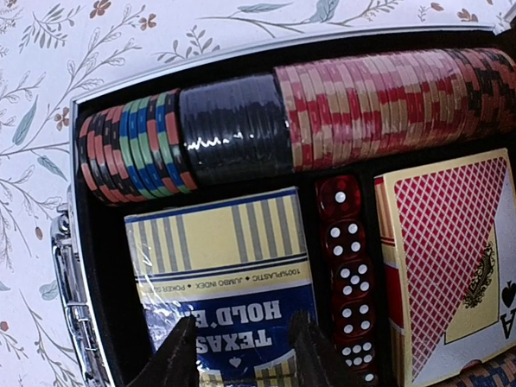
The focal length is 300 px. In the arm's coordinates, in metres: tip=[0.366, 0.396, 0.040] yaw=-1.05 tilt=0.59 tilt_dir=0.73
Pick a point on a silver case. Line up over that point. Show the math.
Silver case: at (68, 257)
Going straight down, the gripper lands at: (245, 327)
Offset right in the picture: about -0.096 m
Offset up in the picture: about 0.018 m
Picture right, in the arm's axes = (cos(yaw), sin(yaw)) = (cos(-1.05), sin(-1.05)) = (0.498, -0.867)
Picture up, in the arm's axes = (-sin(yaw), cos(yaw)) = (0.867, 0.498)
Move = offset right * picture right + offset up * picture up = -0.096 * (0.498, -0.867) + 0.018 * (0.867, 0.498) = (-0.032, 0.092) m
New position = tip + move = (0.366, 0.396) + (-0.032, 0.092) = (0.334, 0.488) m
Length of the move = sqrt((-0.032)^2 + 0.092^2) = 0.097 m
Lined up to begin with (within 0.02 m)? 0.097 >= 0.02, so no
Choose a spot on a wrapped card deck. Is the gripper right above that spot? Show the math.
Wrapped card deck: at (222, 257)
Going straight down, the gripper lands at: (245, 327)
Offset right in the picture: about -0.008 m
Offset up in the picture: about 0.025 m
Picture right, in the arm's axes = (cos(yaw), sin(yaw)) = (cos(-1.05), sin(-1.05)) = (0.498, -0.867)
Picture up, in the arm's axes = (-sin(yaw), cos(yaw)) = (0.867, 0.498)
Move = offset right * picture right + offset up * picture up = -0.008 * (0.498, -0.867) + 0.025 * (0.867, 0.498) = (0.018, 0.019) m
New position = tip + move = (0.366, 0.396) + (0.018, 0.019) = (0.384, 0.415) m
Length of the move = sqrt(0.018^2 + 0.019^2) = 0.026 m
Lined up (within 0.02 m)? 0.026 >= 0.02, so no
